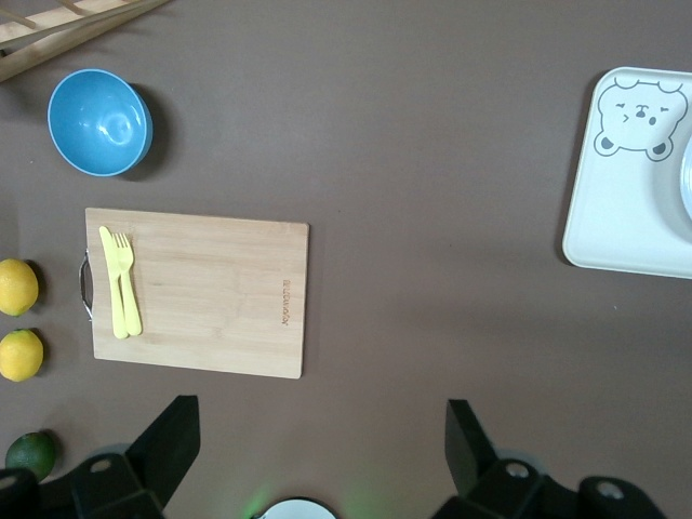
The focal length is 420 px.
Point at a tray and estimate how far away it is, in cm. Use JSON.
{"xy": [633, 207], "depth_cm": 57.4}
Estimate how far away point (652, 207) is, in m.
0.573
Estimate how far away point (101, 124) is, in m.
0.579
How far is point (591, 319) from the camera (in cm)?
61.0
